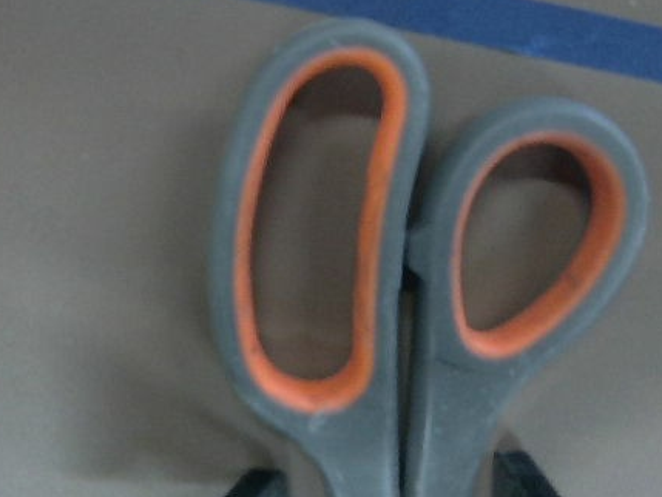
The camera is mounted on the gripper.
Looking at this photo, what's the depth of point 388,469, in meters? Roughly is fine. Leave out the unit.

0.14

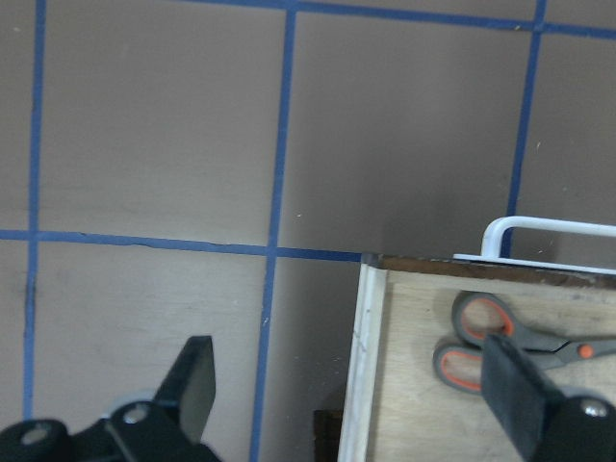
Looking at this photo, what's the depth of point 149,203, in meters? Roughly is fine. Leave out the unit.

0.44

